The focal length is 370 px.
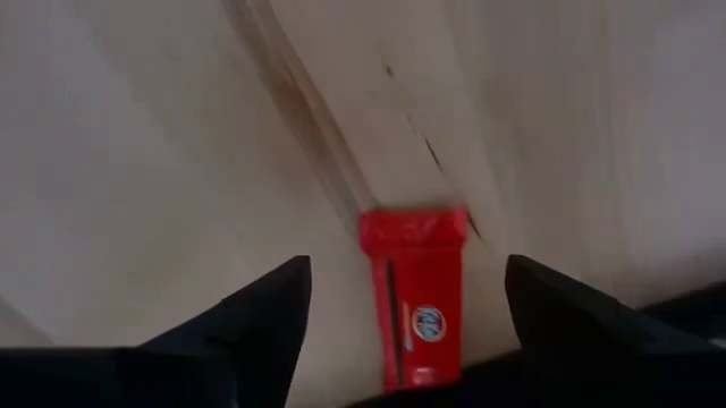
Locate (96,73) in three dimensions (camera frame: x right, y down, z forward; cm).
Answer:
(-7.6, -3.8, 10.3)

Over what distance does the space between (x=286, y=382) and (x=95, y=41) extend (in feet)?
0.338

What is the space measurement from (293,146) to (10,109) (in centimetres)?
8.2

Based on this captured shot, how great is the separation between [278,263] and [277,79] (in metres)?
0.064

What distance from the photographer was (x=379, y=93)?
0.109 m

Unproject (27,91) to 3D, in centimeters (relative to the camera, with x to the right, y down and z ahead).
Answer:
(-9.7, -3.3, 10.5)

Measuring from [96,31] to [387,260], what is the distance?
0.108 meters

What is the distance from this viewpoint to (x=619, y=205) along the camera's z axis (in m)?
0.129

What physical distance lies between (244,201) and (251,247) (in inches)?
0.72

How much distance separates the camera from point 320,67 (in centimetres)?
10.5

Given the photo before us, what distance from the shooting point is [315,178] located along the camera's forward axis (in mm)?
121

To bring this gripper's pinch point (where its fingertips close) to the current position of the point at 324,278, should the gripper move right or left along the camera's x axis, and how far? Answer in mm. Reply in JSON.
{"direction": "left", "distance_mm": 26}

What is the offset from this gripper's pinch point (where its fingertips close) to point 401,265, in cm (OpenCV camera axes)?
(0.2, 0.2, 2.0)

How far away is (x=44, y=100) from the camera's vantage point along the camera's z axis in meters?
0.106

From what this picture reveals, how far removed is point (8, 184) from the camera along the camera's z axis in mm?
117

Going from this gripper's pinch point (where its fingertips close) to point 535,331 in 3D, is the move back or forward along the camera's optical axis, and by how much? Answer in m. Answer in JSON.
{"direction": "back", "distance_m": 0.022}

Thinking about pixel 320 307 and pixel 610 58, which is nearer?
pixel 610 58

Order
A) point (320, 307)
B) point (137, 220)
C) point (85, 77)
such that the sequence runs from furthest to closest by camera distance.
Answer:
point (320, 307), point (137, 220), point (85, 77)

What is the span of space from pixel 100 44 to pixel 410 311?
0.127 metres

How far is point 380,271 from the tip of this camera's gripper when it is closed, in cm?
2.4

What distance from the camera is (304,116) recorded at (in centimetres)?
11.1

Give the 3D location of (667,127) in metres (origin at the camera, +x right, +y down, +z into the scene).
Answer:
(0.096, -0.025, 0.117)

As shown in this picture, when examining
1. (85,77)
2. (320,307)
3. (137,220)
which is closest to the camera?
(85,77)

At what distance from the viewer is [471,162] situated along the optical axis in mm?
120

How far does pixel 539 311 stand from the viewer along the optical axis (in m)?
0.085

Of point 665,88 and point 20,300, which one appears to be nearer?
point 665,88
